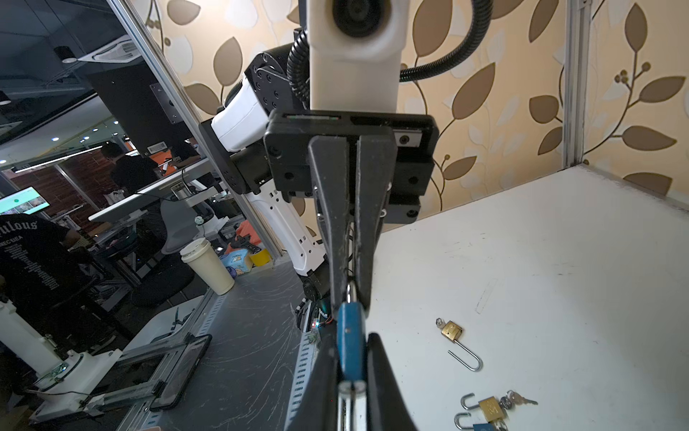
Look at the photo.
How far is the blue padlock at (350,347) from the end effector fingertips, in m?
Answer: 0.014 meters
